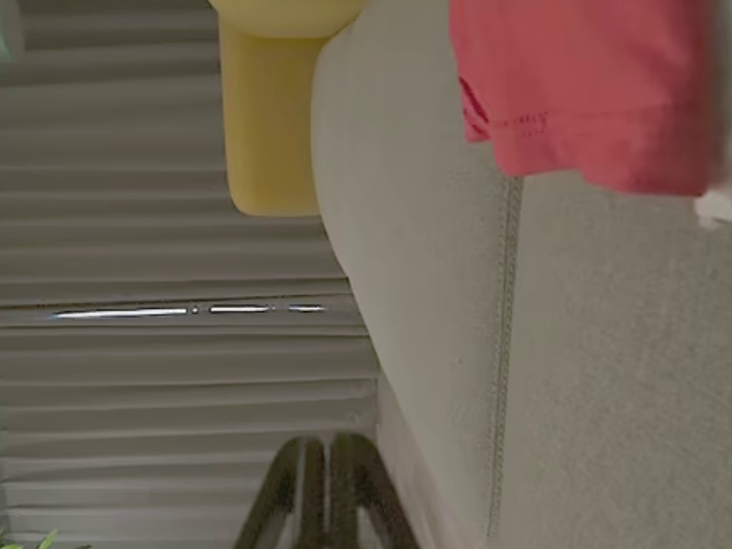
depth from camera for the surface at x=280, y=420 Along the camera's viewing axis, the surface at x=280, y=420 is 395 centimetres out.
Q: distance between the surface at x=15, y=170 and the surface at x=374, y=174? The real-world distance between the surface at x=15, y=170 and the surface at x=374, y=174 is approximately 305 centimetres.
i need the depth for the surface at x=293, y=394 The camera is separated from the surface at x=293, y=394 by 396 centimetres.
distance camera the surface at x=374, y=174 The z-distance from the camera to the surface at x=374, y=174 is 101 centimetres.
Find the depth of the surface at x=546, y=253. The distance between the lens and the surface at x=546, y=253 is 34 centimetres.
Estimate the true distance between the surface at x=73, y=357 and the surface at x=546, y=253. As the crow flies, the surface at x=73, y=357 to the surface at x=546, y=253 is 379 centimetres.
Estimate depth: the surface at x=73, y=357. In camera coordinates, the surface at x=73, y=357 has a depth of 380 centimetres.
